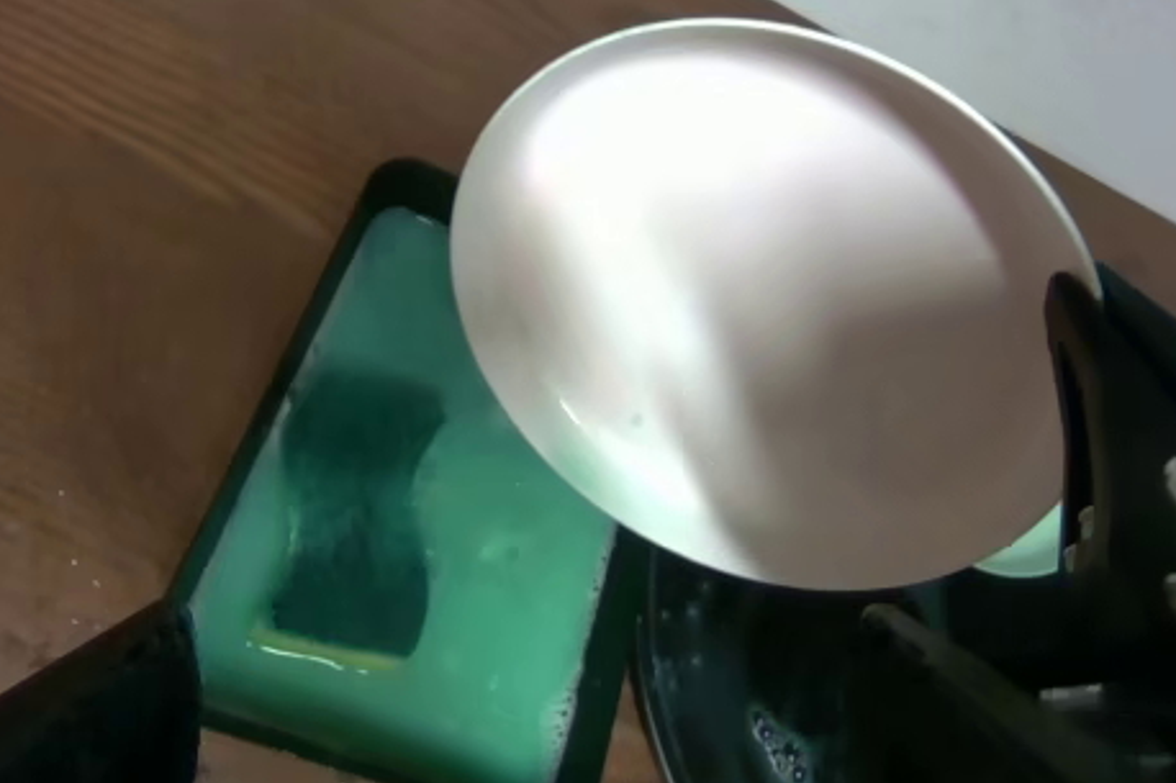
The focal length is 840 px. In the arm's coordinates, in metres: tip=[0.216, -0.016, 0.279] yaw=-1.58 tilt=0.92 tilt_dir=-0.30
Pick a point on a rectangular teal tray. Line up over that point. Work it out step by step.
Rectangular teal tray: pixel (276, 445)
Where the gripper would land: (279, 696)
Error right in the image ≈ -0.013 m
Error up in the image ≈ 0.105 m
Image right, in the arm's axes = (cos(yaw), sin(yaw)) = (cos(-1.58), sin(-1.58)) = (-0.009, -1.000)
Image up, in the arm's axes = (-sin(yaw), cos(yaw)) = (1.000, -0.009)
Move = error right × image right + error up × image up = -0.013 × (-0.009, -1.000) + 0.105 × (1.000, -0.009) = (0.105, 0.012) m
Target = tip + move = (0.216, -0.016) + (0.105, 0.012) = (0.321, -0.004) m
Length of the move = √(0.105² + 0.012²) = 0.106 m
Lined up before moving (within 0.02 m)? 0.106 ≥ 0.02, so no
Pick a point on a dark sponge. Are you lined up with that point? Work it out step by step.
Dark sponge: pixel (350, 507)
Where the gripper would land: (279, 696)
Error right in the image ≈ 0.022 m
Error up in the image ≈ 0.080 m
Image right, in the arm's axes = (cos(yaw), sin(yaw)) = (cos(-1.58), sin(-1.58)) = (-0.009, -1.000)
Image up, in the arm's axes = (-sin(yaw), cos(yaw)) = (1.000, -0.009)
Move = error right × image right + error up × image up = 0.022 × (-0.009, -1.000) + 0.080 × (1.000, -0.009) = (0.080, -0.023) m
Target = tip + move = (0.216, -0.016) + (0.080, -0.023) = (0.296, -0.039) m
Length of the move = √(0.080² + (-0.023)²) = 0.083 m
Lined up (within 0.02 m)? 0.083 ≥ 0.02, so no
